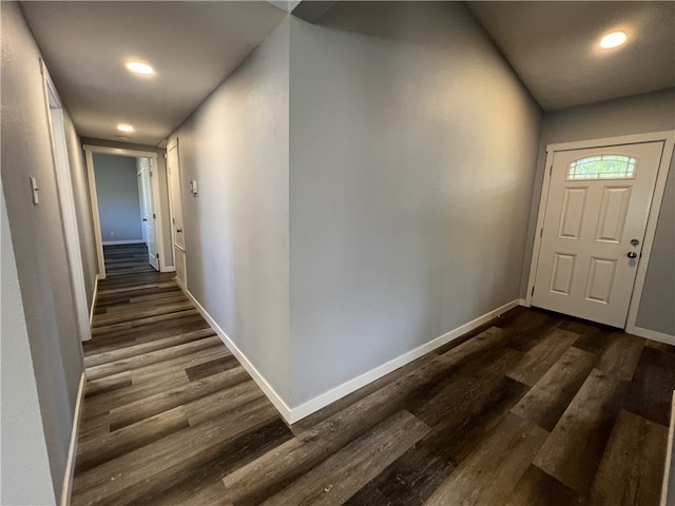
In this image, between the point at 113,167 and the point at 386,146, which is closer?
the point at 386,146

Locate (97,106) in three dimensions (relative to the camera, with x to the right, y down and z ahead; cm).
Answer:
(-236, -144, 282)

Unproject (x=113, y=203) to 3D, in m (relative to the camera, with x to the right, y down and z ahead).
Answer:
(-6.03, -1.32, 7.73)

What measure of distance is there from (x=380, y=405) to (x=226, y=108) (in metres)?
2.45

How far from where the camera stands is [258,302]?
2010 mm

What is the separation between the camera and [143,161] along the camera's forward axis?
5.49 metres

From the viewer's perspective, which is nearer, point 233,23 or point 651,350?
point 233,23

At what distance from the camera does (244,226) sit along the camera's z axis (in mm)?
2088

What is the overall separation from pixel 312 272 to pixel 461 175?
164cm

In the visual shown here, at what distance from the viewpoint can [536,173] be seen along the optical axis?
139 inches

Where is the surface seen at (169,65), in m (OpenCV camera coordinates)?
(-1.17, -1.30, 1.99)

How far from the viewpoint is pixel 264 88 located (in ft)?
5.55

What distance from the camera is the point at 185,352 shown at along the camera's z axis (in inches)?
99.8

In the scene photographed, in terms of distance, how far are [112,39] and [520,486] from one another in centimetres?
324

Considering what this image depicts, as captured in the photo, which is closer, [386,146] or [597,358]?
[386,146]

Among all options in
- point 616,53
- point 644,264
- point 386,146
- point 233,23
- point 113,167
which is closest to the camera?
point 233,23

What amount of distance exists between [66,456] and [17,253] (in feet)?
3.41

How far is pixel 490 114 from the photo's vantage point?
104 inches

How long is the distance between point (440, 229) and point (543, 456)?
5.18ft

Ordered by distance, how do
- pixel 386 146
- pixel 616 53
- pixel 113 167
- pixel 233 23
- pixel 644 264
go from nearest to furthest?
pixel 233 23
pixel 386 146
pixel 616 53
pixel 644 264
pixel 113 167

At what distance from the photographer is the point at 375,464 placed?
1499 mm

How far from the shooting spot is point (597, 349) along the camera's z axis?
272cm

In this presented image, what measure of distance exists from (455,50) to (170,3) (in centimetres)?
192
